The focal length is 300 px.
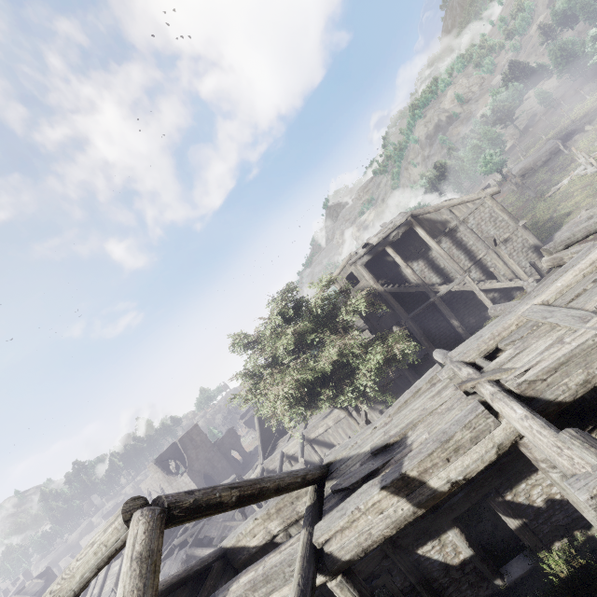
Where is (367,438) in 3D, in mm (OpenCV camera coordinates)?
(1855, 3799, 8078)

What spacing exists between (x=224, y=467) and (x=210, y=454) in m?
2.87

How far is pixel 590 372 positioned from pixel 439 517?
5861 millimetres

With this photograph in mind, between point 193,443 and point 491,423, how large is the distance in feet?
151

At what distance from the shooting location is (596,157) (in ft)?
98.8

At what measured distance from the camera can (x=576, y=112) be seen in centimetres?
5472

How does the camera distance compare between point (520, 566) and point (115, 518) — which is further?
point (520, 566)

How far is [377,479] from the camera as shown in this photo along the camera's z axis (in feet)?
19.7

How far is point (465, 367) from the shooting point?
22.6ft

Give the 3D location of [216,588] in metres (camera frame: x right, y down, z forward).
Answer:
(-2.31, 8.19, 8.45)

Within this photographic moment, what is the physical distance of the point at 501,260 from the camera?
2083cm

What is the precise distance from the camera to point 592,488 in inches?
124

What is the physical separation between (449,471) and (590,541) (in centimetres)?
577

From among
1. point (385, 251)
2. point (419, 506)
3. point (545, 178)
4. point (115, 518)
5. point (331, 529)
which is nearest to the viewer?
point (115, 518)

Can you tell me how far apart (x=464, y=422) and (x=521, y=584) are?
6639mm

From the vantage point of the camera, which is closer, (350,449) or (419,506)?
(419,506)

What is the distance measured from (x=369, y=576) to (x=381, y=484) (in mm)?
5373

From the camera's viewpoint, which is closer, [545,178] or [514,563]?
[514,563]

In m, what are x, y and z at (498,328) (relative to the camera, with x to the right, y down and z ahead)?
(4.86, 0.74, 7.25)

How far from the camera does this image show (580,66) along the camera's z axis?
64625 millimetres

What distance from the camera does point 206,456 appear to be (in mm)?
43312

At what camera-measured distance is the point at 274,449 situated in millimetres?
26141

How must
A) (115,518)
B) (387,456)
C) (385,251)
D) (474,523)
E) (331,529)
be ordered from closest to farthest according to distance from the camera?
(115,518) → (331,529) → (387,456) → (474,523) → (385,251)
